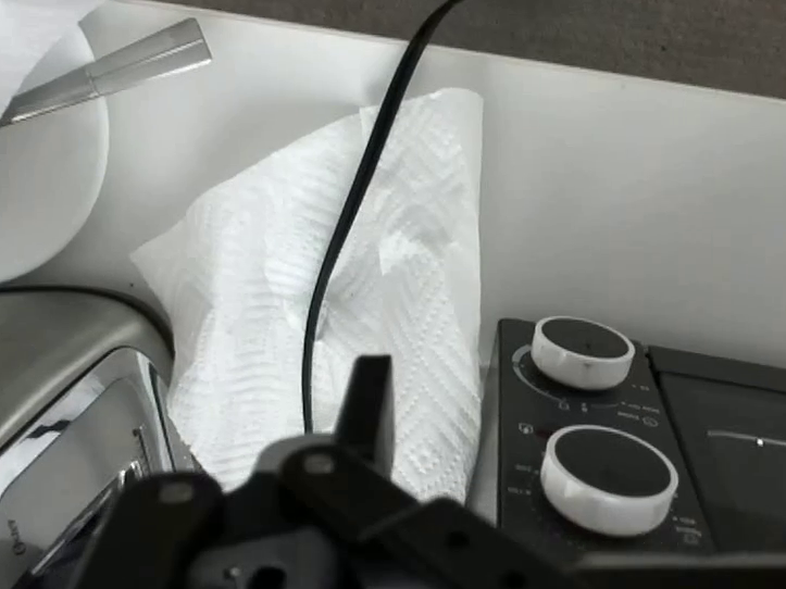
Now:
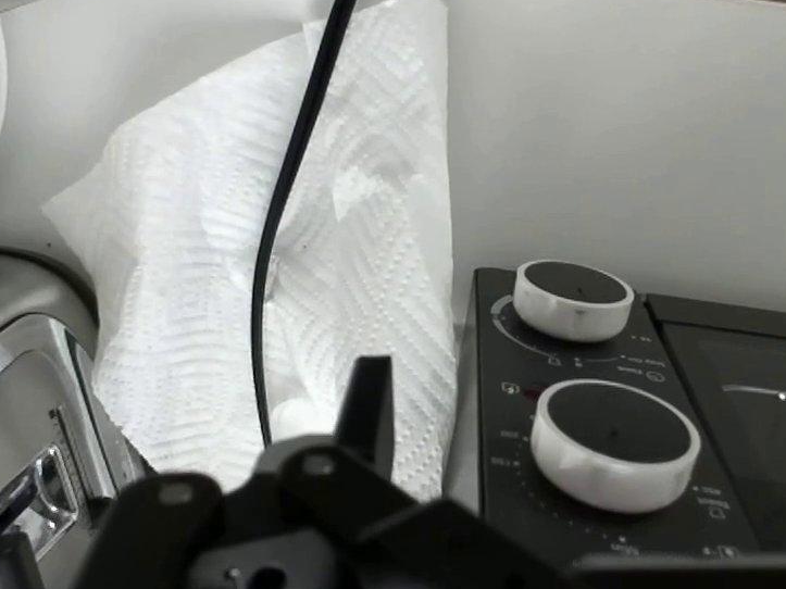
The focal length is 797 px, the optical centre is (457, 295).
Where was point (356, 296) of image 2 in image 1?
[397, 342]
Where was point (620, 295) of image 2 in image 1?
[623, 350]
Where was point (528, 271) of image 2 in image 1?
[545, 326]
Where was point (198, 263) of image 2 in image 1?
[260, 306]
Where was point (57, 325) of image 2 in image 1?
[142, 357]
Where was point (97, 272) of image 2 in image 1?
[174, 311]
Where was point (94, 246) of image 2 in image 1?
[172, 289]
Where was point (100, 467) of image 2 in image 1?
hidden
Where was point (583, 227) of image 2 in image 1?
[595, 285]
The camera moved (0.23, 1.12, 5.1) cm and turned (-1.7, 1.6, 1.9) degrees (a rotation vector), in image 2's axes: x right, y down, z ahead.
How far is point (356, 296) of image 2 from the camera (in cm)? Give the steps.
Same point in image 1: (397, 342)
Lens distortion: small
Corrected for the turn = (397, 342) rotated by (1.7, -1.6, -1.9) degrees = (376, 321)
Shift in y = 321 - 296 = 25 px
Pixels from centre = 321 - 295 = 26 px
Depth = (focal length · move down - pixels from centre · move ahead) / shift = (797 · 1.12 - 26 · 5.1) / 25 = (892.64 - 132.6) / 25 = 760.04 / 25 = 30.4 cm
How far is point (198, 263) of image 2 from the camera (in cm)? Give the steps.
Same point in image 1: (260, 306)
Lens distortion: small
Corrected for the turn = (260, 306) rotated by (1.7, -1.6, -1.9) degrees = (236, 289)
Shift in x = 236 - 198 = 38 px
Pixels from centre = 236 - 457 = -221 px
Depth = (focal length · move right - pixels from centre · move ahead) / shift = (797 · 0.23 - (-221) · 5.1) / 38 = (183.31 - (-1127.1)) / 38 = 1310.41 / 38 = 34.5 cm
